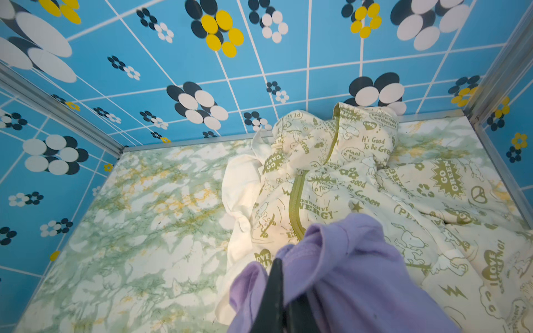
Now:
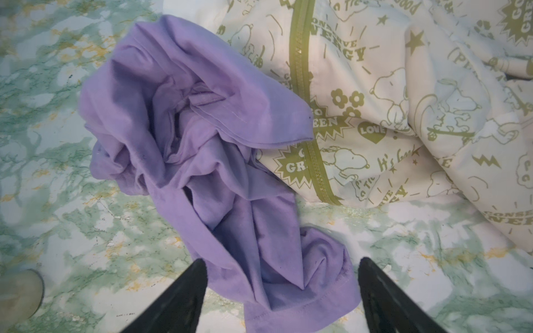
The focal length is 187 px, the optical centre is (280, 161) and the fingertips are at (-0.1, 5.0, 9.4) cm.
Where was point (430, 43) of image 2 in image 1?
[380, 203]
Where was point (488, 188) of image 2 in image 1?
[466, 319]
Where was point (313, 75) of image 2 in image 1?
[305, 229]
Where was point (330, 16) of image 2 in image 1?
[311, 196]
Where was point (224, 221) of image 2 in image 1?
out of view
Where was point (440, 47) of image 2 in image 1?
[387, 205]
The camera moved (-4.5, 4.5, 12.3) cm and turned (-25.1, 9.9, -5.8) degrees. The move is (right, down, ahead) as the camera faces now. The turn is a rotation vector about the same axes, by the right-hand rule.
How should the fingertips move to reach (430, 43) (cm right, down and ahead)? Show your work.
Same point in image 1: (380, 203)
Lens distortion: small
Without the rotation = (380, 203) rotated by (25.1, -9.9, 5.8) degrees = (340, 127)
Shift in x = 340 - 430 = -90 px
Pixels from centre = 340 - 280 = 60 px
Depth = (focal length * move right - pixels from centre * move ahead) / shift = (187 * (-4.5) - 60 * 12.3) / (-90) = (-841.5 - 738) / (-90) = -1579.5 / (-90) = 17.6 cm
Right of the camera ~ 14.1 cm
Down from the camera ~ -10.5 cm
From the fingertips = (right, down, depth) - fingertips = (14.1, -10.5, 17.6) - (-0.1, 5.0, 9.4) = (14.2, -15.5, 8.2) cm
Between the fingers? no
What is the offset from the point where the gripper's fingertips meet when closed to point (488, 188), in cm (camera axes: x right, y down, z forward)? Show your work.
Same point in image 1: (466, 319)
Lens distortion: small
Without the rotation = (466, 319) rotated by (25.1, -9.9, 5.8) degrees = (374, 212)
Shift in x = 374 - 488 = -114 px
Pixels from centre = 374 - 280 = 94 px
Depth = (focal length * move right - pixels from centre * move ahead) / shift = (187 * (-4.5) - 94 * 12.3) / (-114) = (-841.5 - 1156.2) / (-114) = -1997.7 / (-114) = 17.5 cm
Right of the camera = (x - centre x) * depth / focal length = (488 - 280) * 17.5 / 187 = 19.5 cm
Down from the camera = (y - centre y) * depth / focal length = (188 - 161) * 17.5 / 187 = 2.5 cm
From the fingertips = (right, down, depth) - fingertips = (19.5, 2.5, 17.5) - (-0.1, 5.0, 9.4) = (19.6, -2.5, 8.1) cm
Between the fingers? no
